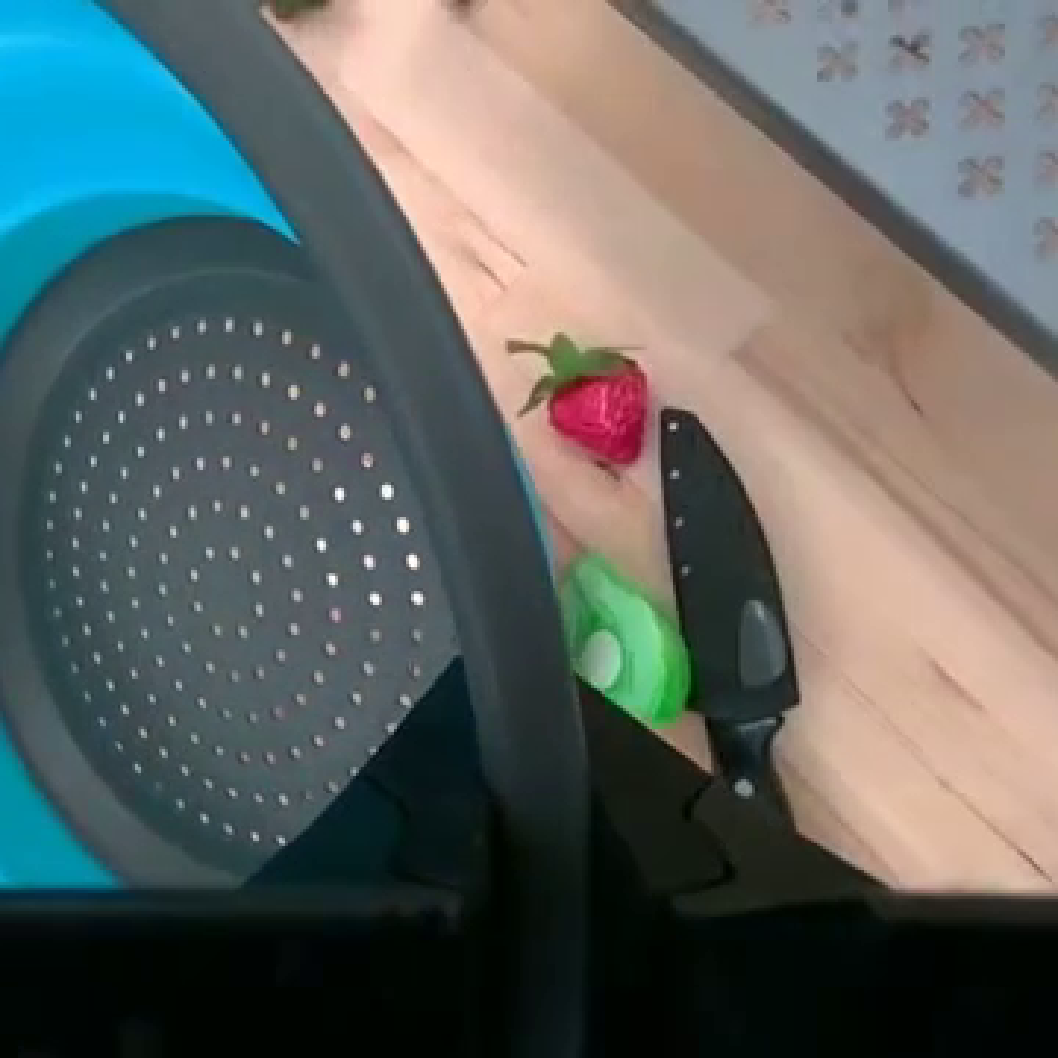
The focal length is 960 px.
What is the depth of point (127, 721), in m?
0.186
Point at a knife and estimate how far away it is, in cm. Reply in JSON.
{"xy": [733, 627], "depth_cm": 28.9}
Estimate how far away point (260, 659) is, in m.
0.166
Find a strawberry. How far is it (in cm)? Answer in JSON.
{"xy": [589, 386], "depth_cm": 28.9}
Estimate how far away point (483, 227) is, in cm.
33.2
